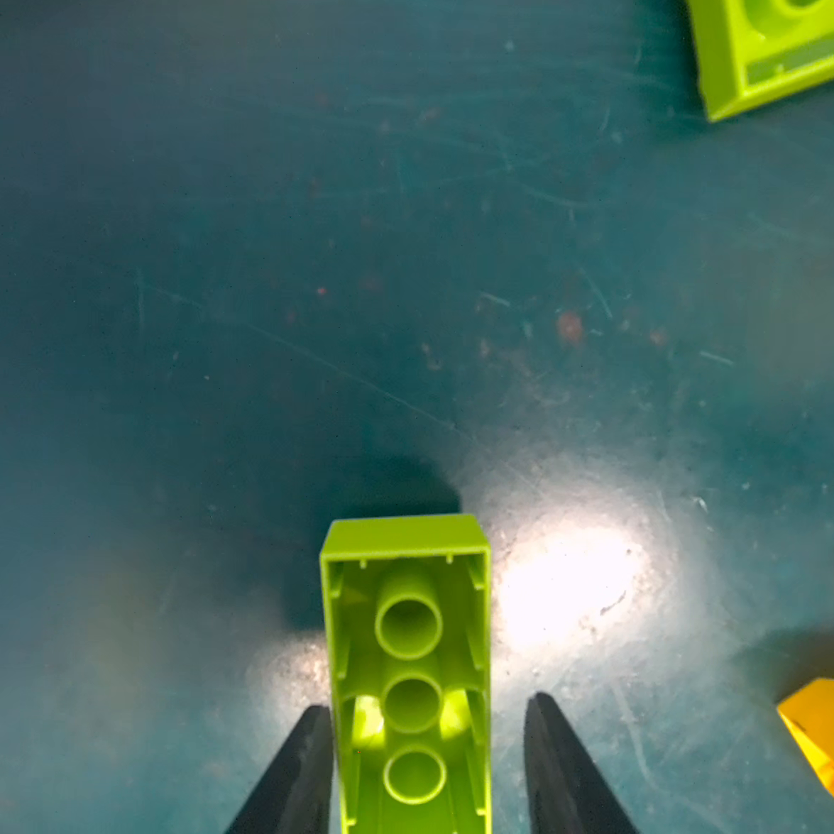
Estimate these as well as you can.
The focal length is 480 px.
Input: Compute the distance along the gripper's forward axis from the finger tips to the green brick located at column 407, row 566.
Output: approx. 1.3 cm
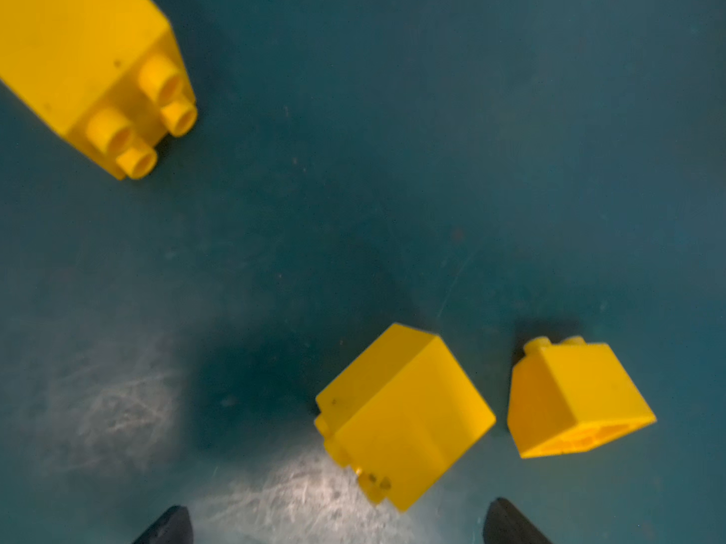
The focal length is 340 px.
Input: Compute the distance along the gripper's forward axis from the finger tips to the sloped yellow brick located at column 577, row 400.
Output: approx. 2.4 cm
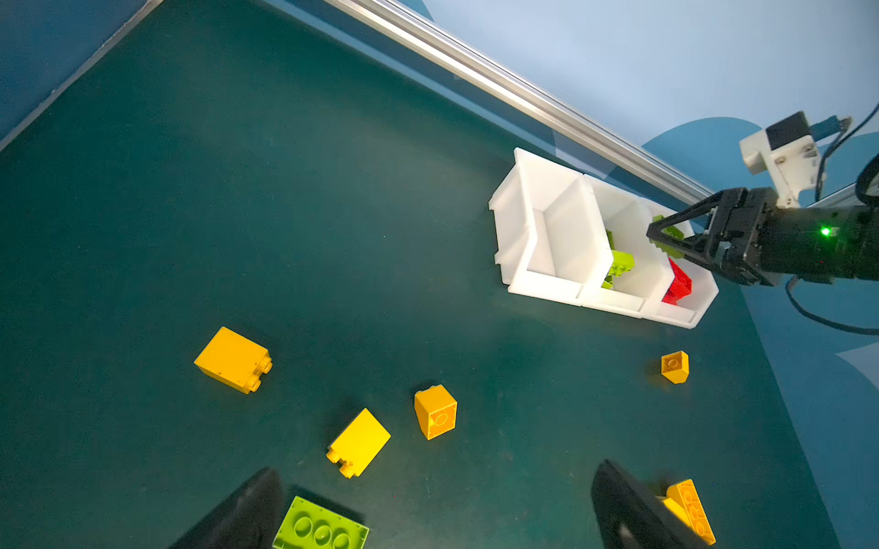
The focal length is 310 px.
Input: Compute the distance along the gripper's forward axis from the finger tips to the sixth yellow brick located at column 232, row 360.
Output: approx. 12.0 cm
